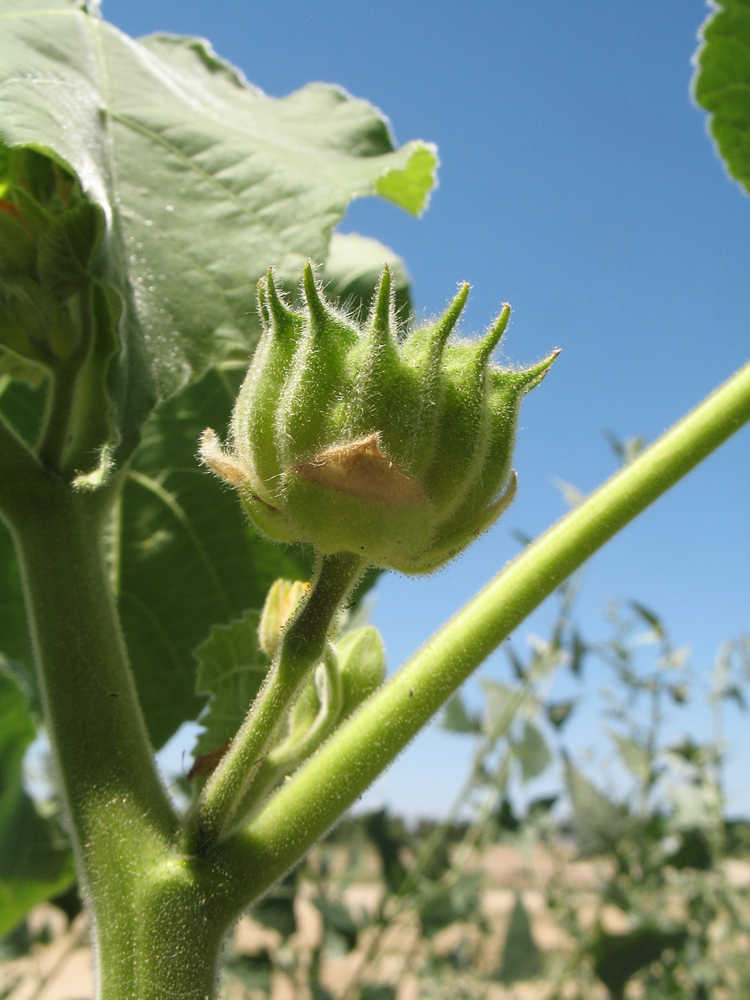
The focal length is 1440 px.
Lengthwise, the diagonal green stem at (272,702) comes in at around 2.3 cm.
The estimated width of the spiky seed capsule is 1.9 cm.
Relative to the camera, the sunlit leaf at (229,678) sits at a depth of 12.4 cm.
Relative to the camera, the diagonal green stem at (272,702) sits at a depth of 9.6 cm.
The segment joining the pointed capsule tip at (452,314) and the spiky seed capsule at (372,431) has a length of 0.9 cm.
